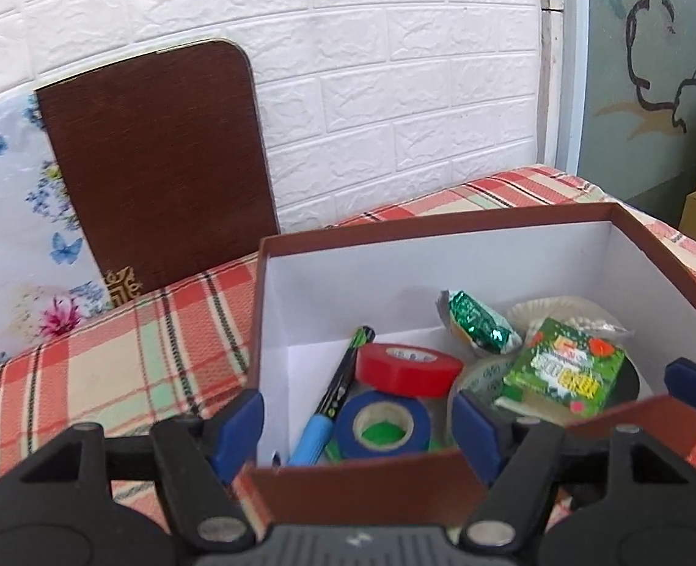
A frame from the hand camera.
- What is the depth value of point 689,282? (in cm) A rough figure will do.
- About 24 centimeters
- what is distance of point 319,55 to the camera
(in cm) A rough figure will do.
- About 46 centimeters
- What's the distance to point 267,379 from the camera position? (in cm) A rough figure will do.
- About 25 centimeters
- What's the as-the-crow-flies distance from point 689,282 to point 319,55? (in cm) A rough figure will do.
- About 42 centimeters
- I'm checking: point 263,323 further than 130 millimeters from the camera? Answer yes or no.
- Yes
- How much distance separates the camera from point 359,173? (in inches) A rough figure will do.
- About 22 inches
